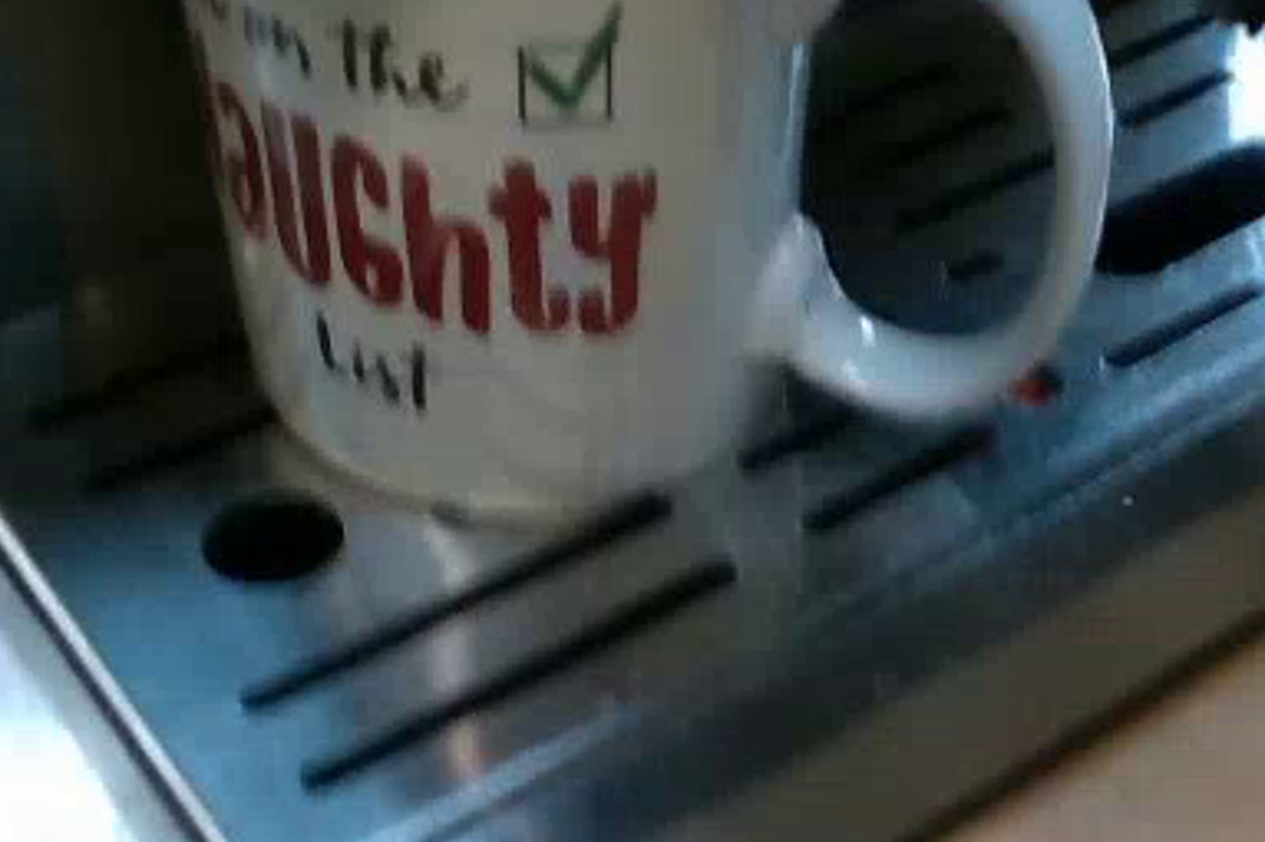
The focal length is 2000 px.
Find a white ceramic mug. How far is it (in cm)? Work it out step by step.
Position in the image: (503, 94)
Endpoints: (209, 139), (1107, 157)
Size in pixels = sqrt((1107 - 209)**2 + (157 - 139)**2) = 898 px
Physical size ~ 11.3 cm
Depth = focal length * physical size / size in pixels = 2000 * 11.3 / 898 = 25.2 cm
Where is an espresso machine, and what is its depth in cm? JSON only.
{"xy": [483, 804], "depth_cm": 24.9}
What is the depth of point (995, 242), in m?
0.335
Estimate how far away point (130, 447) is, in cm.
28.5
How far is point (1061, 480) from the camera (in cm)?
29.8
